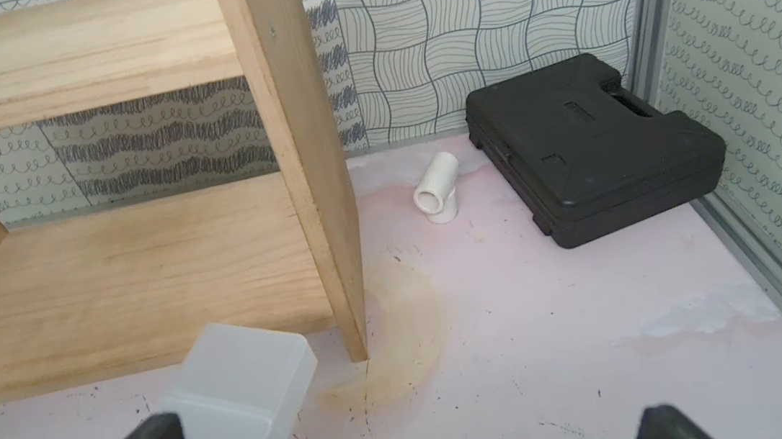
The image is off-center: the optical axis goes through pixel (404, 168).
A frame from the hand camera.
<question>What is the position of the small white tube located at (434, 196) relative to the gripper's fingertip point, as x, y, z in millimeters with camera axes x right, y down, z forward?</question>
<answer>(31, -12, 432)</answer>
